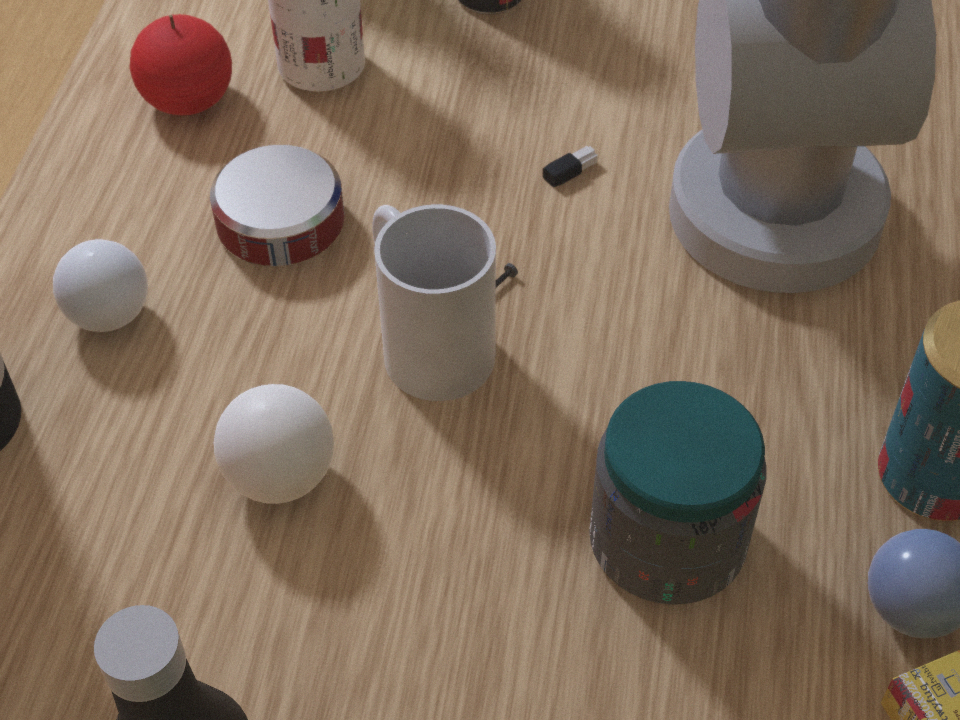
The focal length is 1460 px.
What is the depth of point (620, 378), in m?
0.891
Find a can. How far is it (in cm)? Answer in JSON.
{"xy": [277, 205], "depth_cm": 93.5}
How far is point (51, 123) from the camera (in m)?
1.036
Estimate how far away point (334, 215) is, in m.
0.943
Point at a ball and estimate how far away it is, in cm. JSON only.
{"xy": [100, 285], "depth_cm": 87.4}
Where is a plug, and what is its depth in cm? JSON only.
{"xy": [569, 166], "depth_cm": 99.0}
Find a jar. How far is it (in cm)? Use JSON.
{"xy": [677, 492], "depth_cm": 72.5}
